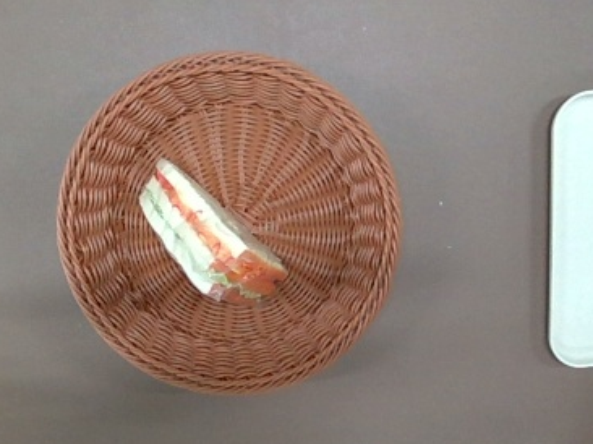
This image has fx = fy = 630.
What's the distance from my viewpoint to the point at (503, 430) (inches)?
Roughly 25.0 inches from the viewpoint.
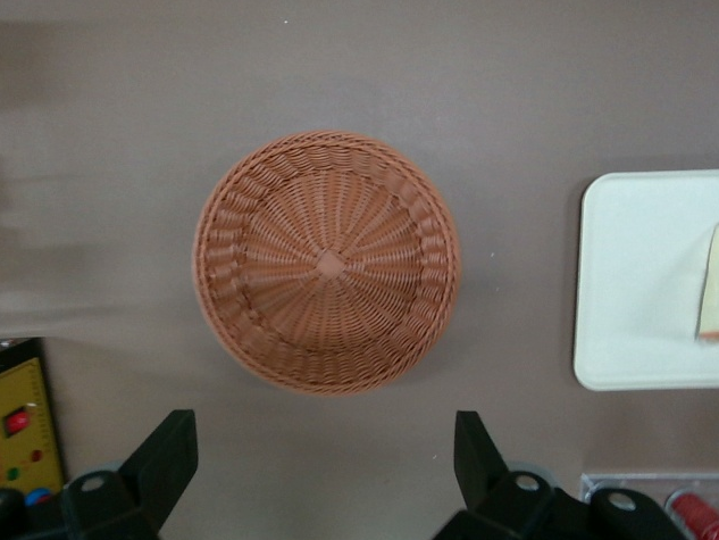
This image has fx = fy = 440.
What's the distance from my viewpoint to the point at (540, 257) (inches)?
Roughly 20.9 inches from the viewpoint.
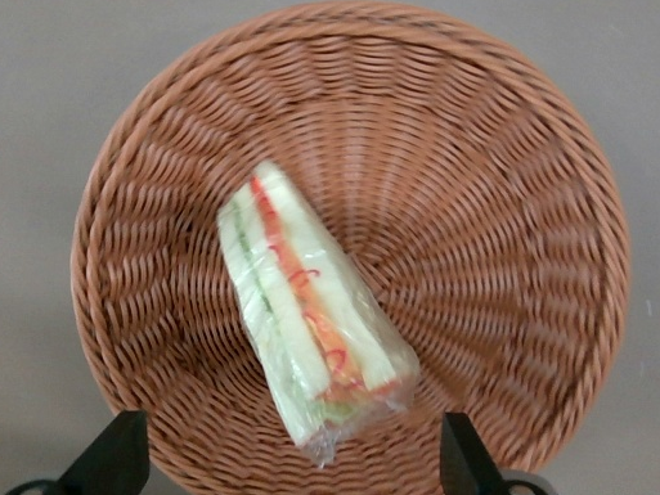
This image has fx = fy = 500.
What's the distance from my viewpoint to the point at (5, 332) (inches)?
Roughly 12.8 inches from the viewpoint.
